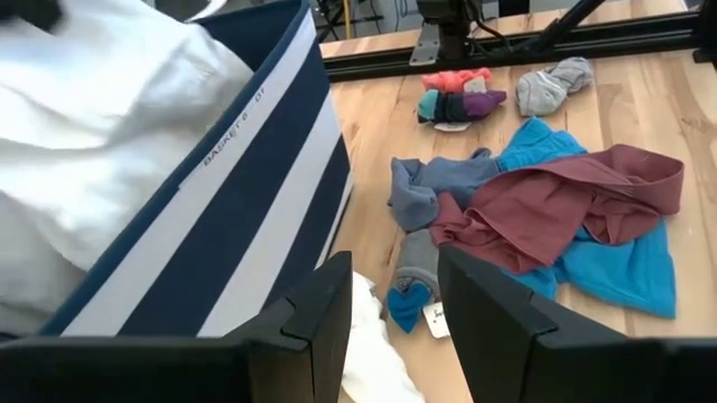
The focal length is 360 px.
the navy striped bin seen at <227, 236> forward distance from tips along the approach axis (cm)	16.6
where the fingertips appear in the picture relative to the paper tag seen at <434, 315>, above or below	above
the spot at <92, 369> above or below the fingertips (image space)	below
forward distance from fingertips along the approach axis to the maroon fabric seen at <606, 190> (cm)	25.7
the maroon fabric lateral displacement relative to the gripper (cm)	right 24.1
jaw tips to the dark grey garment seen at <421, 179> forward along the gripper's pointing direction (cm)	35.9
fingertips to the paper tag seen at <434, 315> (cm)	right 6.6, down 18.7, forward 22.7
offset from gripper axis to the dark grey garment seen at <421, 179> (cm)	right 6.6, down 7.5
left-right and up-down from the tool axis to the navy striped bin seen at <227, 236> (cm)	left 11.7, down 6.7
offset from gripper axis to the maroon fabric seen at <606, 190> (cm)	right 24.1, down 5.7
